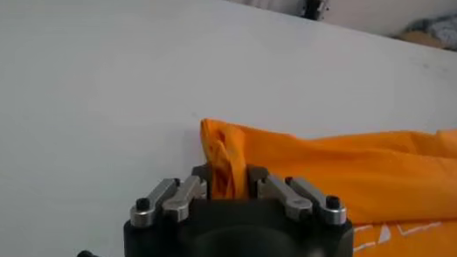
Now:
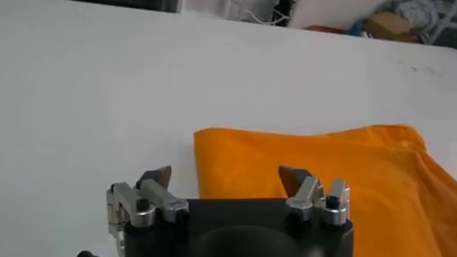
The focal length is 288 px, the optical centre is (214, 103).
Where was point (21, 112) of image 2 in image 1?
[34, 38]
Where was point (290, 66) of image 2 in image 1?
[293, 44]
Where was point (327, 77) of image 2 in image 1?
[329, 57]
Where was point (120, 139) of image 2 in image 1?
[115, 68]
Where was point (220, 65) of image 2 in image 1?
[223, 33]
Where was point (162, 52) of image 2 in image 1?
[170, 17]
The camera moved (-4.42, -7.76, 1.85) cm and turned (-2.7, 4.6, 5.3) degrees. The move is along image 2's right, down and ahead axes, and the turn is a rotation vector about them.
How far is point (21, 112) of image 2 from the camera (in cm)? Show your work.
In image 1: (34, 38)
Lens distortion: small
Corrected for the turn = (34, 38) rotated by (2.7, -4.6, -5.3) degrees = (-9, 39)
Parallax in y = 39 − 112 = -73 px
Pixels from centre = 39 − 103 = -64 px
Depth = (focal length × move down − pixels from centre × move ahead) / parallax = (288 × (-7.76) − (-64) × 1.85) / (-73) = (-2234.88 − (-118.4)) / (-73) = -2116.48 / (-73) = 29.0 cm
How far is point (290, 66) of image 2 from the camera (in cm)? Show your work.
In image 1: (293, 44)
Lens distortion: small
Corrected for the turn = (293, 44) rotated by (2.7, -4.6, -5.3) degrees = (263, 25)
Parallax in y = 25 − 66 = -41 px
Pixels from centre = 25 − 103 = -78 px
Depth = (focal length × move down − pixels from centre × move ahead) / parallax = (288 × (-7.76) − (-78) × 1.85) / (-41) = (-2234.88 − (-144.3)) / (-41) = -2090.58 / (-41) = 51.0 cm
